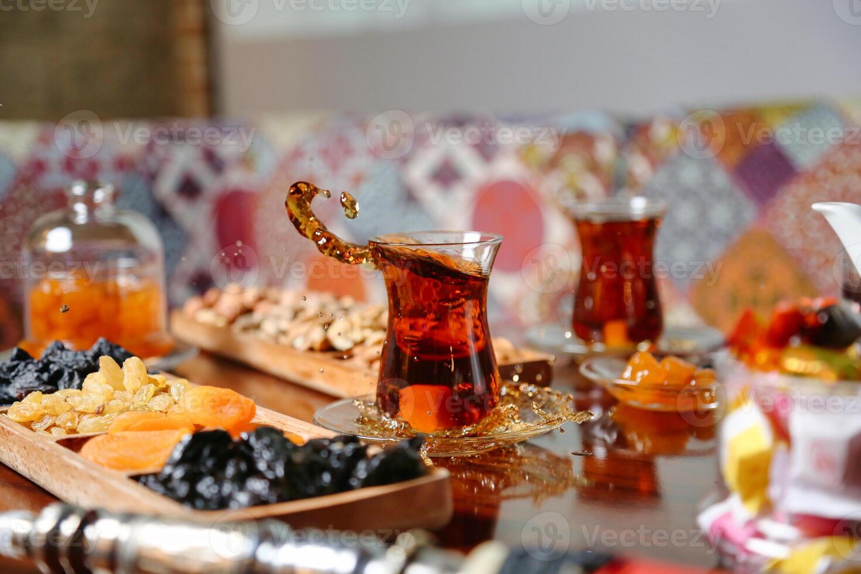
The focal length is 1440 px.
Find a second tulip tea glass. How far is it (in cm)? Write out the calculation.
Pixel: (618, 272)
Edge pixels: (615, 346), (620, 198)
Span in pixels = sqrt((620 - 615)^2 + (346 - 198)^2) = 148 px
Actual span ≈ 9.2 cm
Depth = focal length * actual span / span in pixels = 1440 * 9.2 / 148 = 89.5 cm
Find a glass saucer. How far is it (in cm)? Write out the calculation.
Pixel: (503, 429)
Edge pixels: (314, 422), (591, 416)
Span in pixels = sqrt((591 - 314)^2 + (422 - 416)^2) = 277 px
Actual span ≈ 13.7 cm
Depth = focal length * actual span / span in pixels = 1440 * 13.7 / 277 = 71.2 cm
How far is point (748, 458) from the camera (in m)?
0.569
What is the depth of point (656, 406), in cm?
77.2
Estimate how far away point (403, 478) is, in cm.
59.9
